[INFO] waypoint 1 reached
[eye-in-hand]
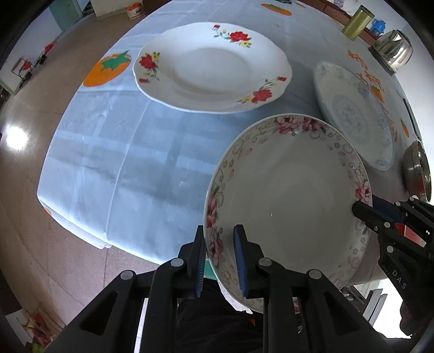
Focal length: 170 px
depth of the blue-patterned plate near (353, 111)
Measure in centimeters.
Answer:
17.1 cm
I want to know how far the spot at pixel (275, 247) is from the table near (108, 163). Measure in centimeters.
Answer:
17.9 cm
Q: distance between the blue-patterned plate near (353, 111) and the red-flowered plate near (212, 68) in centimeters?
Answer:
21.3 cm
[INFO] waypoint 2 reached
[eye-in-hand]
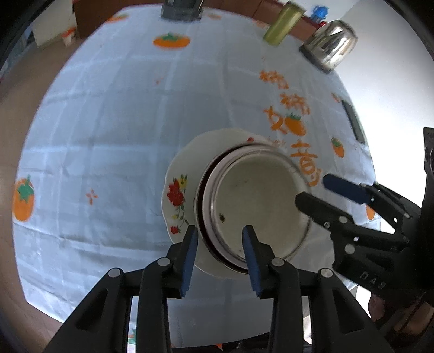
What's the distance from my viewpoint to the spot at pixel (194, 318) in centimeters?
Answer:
17.9 cm
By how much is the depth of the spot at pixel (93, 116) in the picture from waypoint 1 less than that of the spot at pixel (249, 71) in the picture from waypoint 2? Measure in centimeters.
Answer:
14.8 cm
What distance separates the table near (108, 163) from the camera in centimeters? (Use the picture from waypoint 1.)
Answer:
14.2 cm
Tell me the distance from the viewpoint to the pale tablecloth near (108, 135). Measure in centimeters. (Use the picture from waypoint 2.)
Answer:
19.7 cm
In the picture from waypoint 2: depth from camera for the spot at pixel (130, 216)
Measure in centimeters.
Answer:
18.8 cm
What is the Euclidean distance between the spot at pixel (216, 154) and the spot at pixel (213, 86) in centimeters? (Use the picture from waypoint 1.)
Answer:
8.1 cm
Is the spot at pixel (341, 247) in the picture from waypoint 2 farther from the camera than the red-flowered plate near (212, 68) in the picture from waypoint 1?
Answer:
no
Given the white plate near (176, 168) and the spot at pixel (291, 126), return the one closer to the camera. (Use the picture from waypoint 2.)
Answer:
the white plate near (176, 168)
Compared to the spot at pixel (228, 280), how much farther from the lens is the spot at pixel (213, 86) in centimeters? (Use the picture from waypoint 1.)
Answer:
5.3 cm
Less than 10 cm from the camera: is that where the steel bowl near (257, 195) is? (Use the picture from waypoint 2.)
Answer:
no
